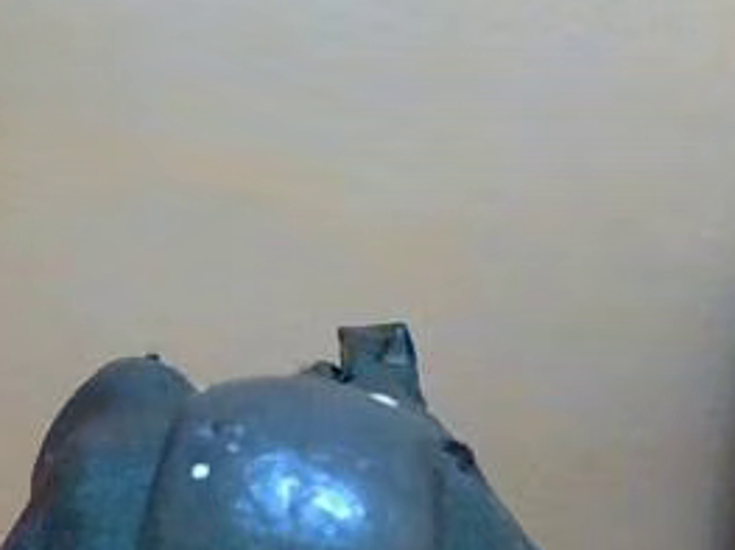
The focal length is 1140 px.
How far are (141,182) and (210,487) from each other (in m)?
0.51

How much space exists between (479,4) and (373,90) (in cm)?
5.8

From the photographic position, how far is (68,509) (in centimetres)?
6.5

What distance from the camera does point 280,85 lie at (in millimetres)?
532

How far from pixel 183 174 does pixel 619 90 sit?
0.20m

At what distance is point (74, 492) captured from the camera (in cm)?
6.6

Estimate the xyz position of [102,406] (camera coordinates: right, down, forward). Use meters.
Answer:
(-0.018, 0.009, 0.074)

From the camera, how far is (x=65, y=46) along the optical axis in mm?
527

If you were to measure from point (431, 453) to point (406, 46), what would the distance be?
0.47m

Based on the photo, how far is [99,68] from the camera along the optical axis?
0.53 m

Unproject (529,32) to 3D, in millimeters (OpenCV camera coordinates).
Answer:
(68, -104, 519)

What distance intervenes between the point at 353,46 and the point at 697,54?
145mm

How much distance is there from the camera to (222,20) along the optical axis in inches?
20.43

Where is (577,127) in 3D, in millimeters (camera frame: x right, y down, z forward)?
(91, -65, 539)

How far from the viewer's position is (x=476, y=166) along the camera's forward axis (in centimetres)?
54.9

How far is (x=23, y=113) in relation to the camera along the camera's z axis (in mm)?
545

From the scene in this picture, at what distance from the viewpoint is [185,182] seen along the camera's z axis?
55.8 cm

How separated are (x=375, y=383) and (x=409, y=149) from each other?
1.543ft
